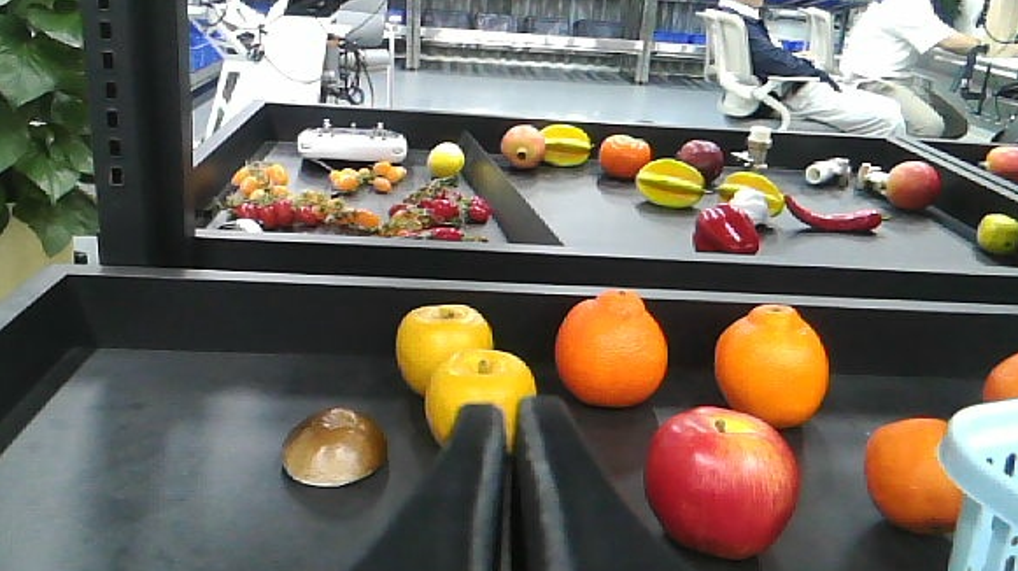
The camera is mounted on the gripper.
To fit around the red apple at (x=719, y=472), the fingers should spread 9.2 cm.
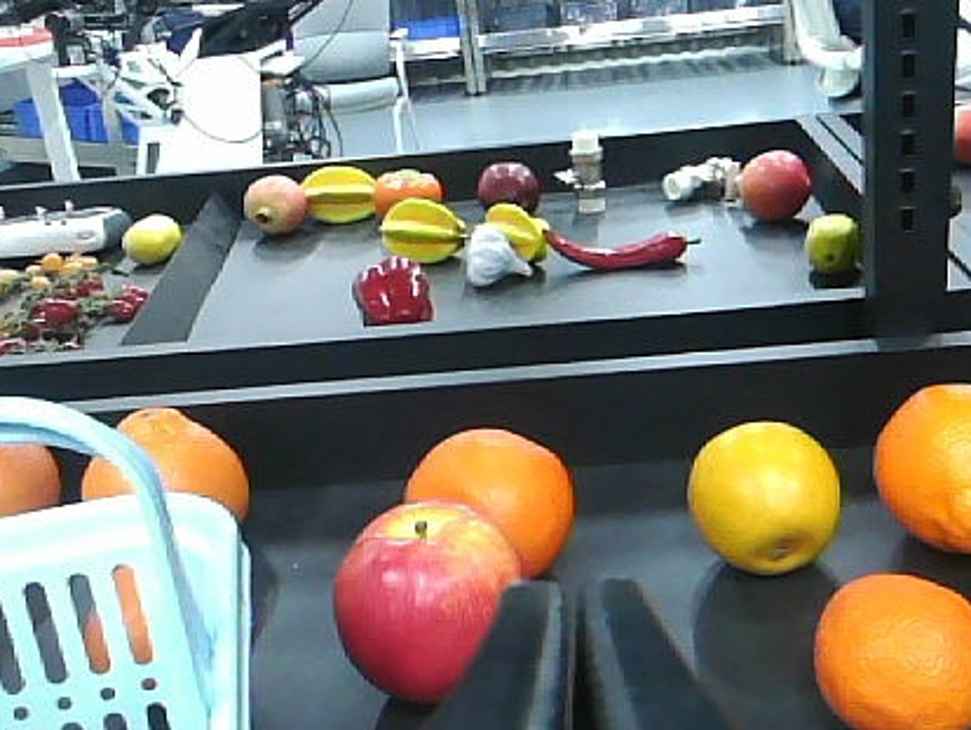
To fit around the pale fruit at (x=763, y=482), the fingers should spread 8.2 cm.
